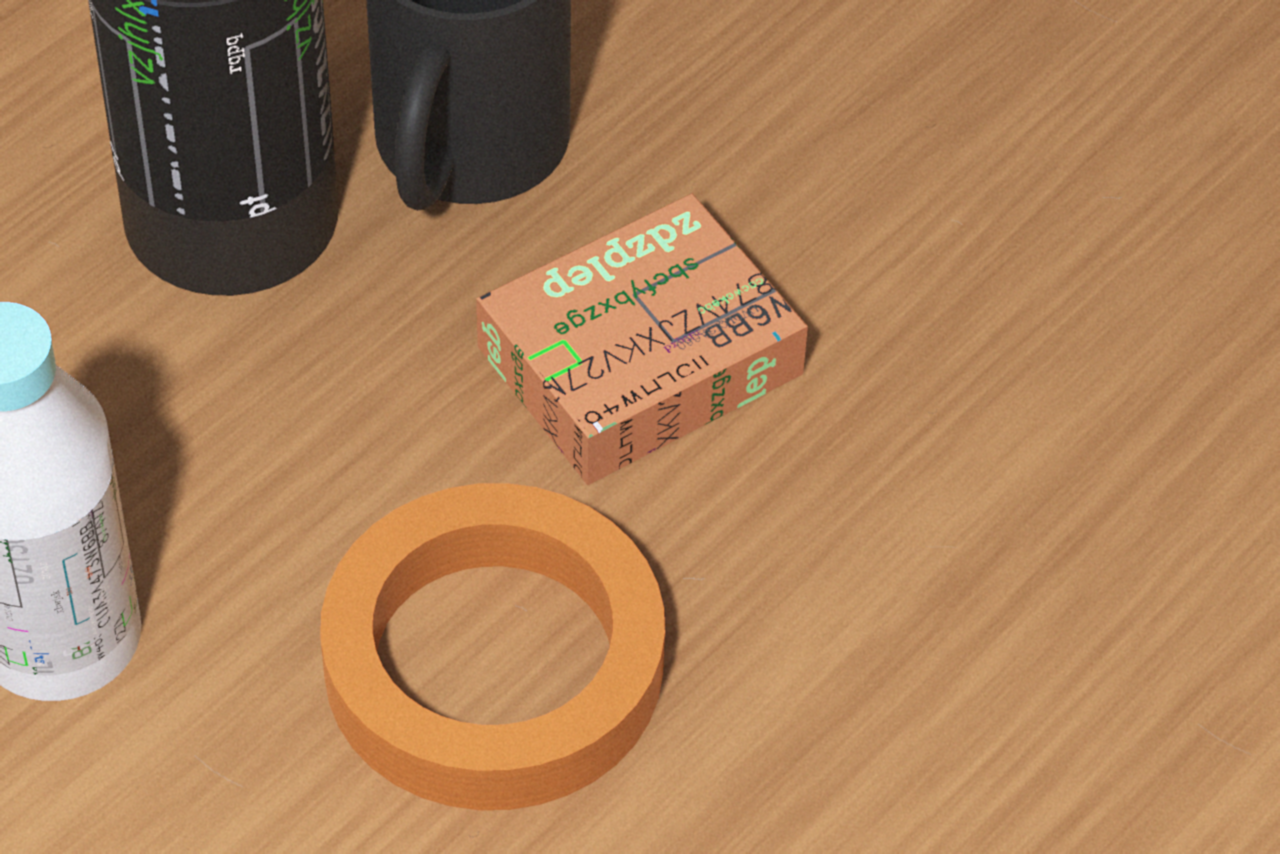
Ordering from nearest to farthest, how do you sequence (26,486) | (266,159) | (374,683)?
(26,486) → (374,683) → (266,159)

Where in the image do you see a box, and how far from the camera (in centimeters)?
(640, 337), 114.5 centimeters

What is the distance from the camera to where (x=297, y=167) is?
115.2 centimetres

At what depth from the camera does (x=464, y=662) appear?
109.9 cm

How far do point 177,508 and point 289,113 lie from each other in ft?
0.45

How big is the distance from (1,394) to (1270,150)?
494 millimetres

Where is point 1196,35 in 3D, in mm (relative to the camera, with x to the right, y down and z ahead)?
(207, -145, 1271)

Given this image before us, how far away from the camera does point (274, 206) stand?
3.800ft

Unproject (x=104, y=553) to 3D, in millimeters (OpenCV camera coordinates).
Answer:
(-163, 39, 1044)

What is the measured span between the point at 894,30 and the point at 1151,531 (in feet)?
0.78

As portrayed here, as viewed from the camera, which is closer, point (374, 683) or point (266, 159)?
point (374, 683)

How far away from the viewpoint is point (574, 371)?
3.725 feet

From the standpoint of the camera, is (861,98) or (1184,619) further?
(861,98)

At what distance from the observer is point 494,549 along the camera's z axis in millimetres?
1114

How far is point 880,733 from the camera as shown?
1086mm

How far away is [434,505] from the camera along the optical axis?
1.11m

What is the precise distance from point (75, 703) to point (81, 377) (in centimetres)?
13.1

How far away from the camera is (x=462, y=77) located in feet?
3.81
